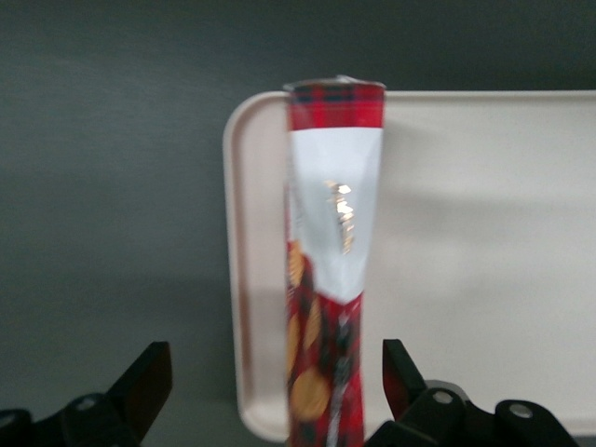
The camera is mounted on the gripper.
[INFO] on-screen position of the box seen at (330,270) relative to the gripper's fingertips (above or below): Above.
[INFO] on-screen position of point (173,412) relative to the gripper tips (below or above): Below.
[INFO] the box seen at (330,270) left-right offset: Right by 23 mm.
